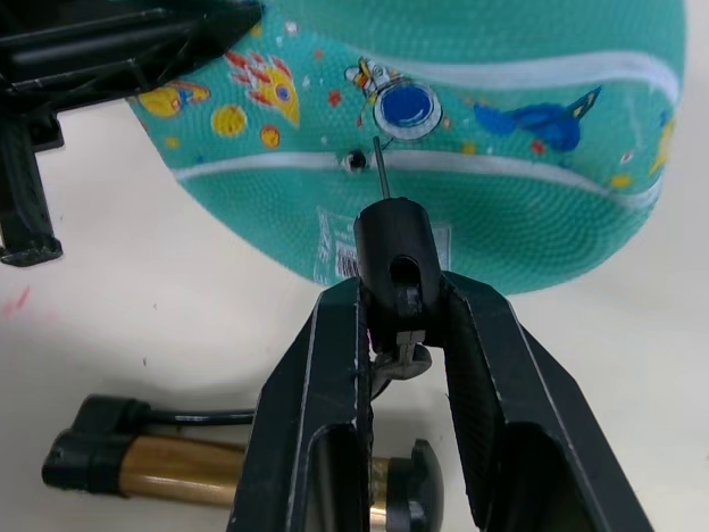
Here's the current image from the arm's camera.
Operator: Relative to the camera, is the surface at (235, 52) farther off than the surface at (536, 375)? Format: JSON
Robot: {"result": true}
Operator: Relative to the camera, is the surface at (224, 479) farther off than the surface at (417, 129)? Format: JSON
Robot: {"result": true}
Operator: Relative to the camera, is the surface at (348, 105) farther off than the surface at (383, 272)? Format: JSON
Robot: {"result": true}
Operator: how far away is the surface at (536, 375) from the surface at (417, 129)
In cm, please. Format: JSON
Robot: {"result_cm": 8.9}
Operator: Would you say the surface at (548, 379) sits under 5 centimeters away from the camera? Format: JSON
Robot: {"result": false}
Operator: Find the real distance, not the image one, between the surface at (548, 379) and the surface at (383, 272). In cm, please. Format: JSON
Robot: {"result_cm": 3.8}
